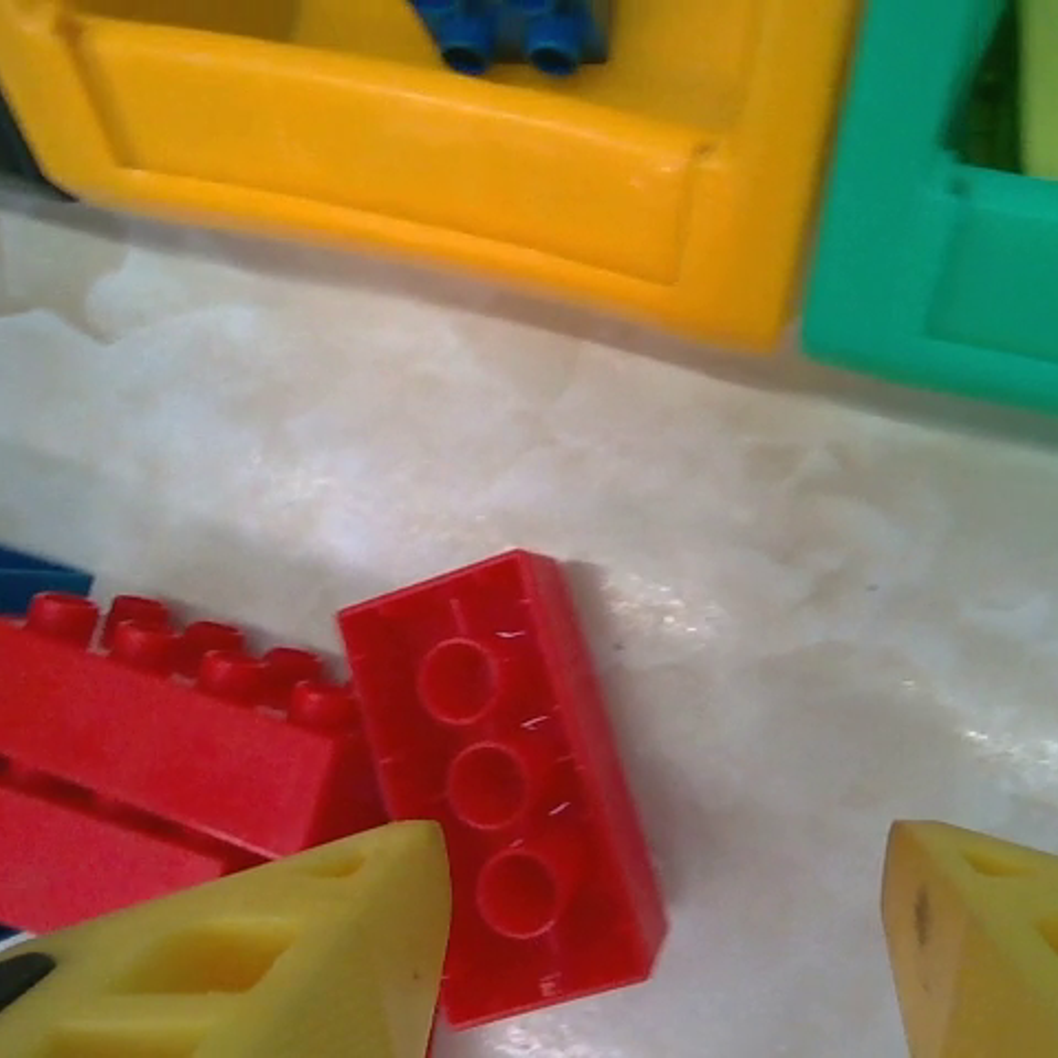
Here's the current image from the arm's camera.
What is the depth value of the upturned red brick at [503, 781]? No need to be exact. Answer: 0.13 m
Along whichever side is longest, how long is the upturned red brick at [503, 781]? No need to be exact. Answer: 0.06 m
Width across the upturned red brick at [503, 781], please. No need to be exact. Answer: 0.03 m
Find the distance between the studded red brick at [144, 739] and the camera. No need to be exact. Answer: 0.13 m
